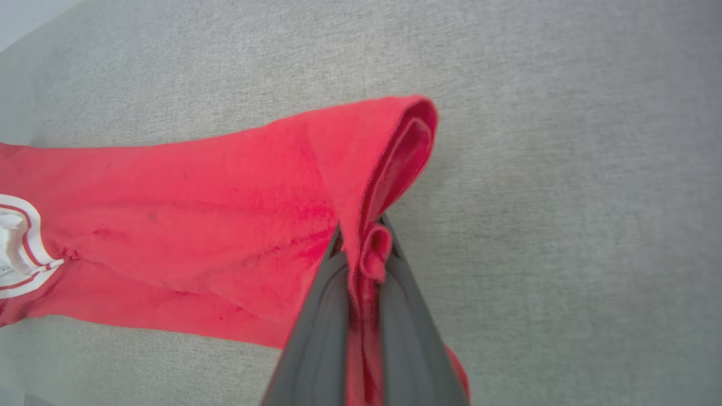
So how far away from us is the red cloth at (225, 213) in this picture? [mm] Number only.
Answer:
191
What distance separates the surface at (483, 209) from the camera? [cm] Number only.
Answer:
15.0
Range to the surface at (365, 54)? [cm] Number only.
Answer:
18.2
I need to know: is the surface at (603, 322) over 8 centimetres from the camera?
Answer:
Yep
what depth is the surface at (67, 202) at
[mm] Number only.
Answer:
237
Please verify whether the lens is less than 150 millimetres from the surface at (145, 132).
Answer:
Nope
